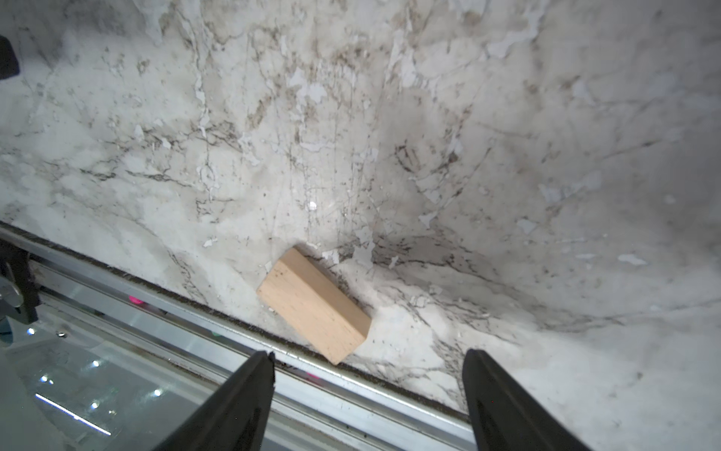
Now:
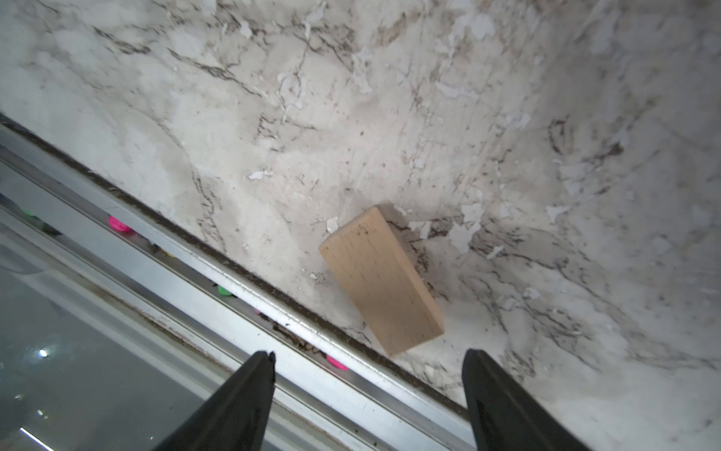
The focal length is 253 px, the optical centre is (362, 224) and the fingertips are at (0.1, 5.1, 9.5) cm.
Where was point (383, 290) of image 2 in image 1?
[309, 313]
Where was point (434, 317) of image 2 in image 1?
[353, 326]
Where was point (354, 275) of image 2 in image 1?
[286, 306]
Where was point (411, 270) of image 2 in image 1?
[332, 290]
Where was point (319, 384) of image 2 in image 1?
[303, 393]
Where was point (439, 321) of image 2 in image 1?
[362, 328]
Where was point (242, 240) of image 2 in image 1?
[215, 293]
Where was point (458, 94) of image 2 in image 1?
[319, 148]
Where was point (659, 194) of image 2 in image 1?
[506, 184]
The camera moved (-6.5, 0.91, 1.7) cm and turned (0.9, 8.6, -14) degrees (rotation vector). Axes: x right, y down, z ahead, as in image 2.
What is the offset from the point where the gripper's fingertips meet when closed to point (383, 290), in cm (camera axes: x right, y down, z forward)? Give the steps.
Match in image 1: (309, 313)
Lens distortion: small
Without the rotation = (309, 313) rotated by (-0.9, -8.6, 14) degrees = (246, 301)
Disparity in x = 246 - 383 = -137 px
Pixels from centre = 246 - 362 = -116 px
Depth = (focal length * move right - pixels from centre * move ahead) / disparity = (253 * (-6.5) - (-116) * 1.7) / (-137) = (-1644.5 - (-197.2)) / (-137) = -1447.3 / (-137) = 10.6 cm
Right of the camera ≈ 0.9 cm
Down from the camera ≈ 2.5 cm
Offset = (right, down, depth) - fingertips = (0.9, 2.5, 10.6) - (0.1, 5.1, 9.5) = (0.8, -2.6, 1.1) cm
Would closing now pinch that exact spot? no
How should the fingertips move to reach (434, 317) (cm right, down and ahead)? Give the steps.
Match in image 1: (353, 326)
Lens distortion: small
Without the rotation = (353, 326) rotated by (-0.9, -8.6, 14) degrees = (289, 323)
Disparity in x = 289 - 434 = -145 px
Pixels from centre = 289 - 362 = -73 px
Depth = (focal length * move right - pixels from centre * move ahead) / disparity = (253 * (-6.5) - (-73) * 1.7) / (-145) = (-1644.5 - (-124.1)) / (-145) = -1520.4 / (-145) = 10.5 cm
Right of the camera ≈ 3.0 cm
Down from the camera ≈ 3.6 cm
Offset = (right, down, depth) - fingertips = (3.0, 3.6, 10.5) - (0.1, 5.1, 9.5) = (2.9, -1.5, 1.0) cm
Would closing now pinch that exact spot? no
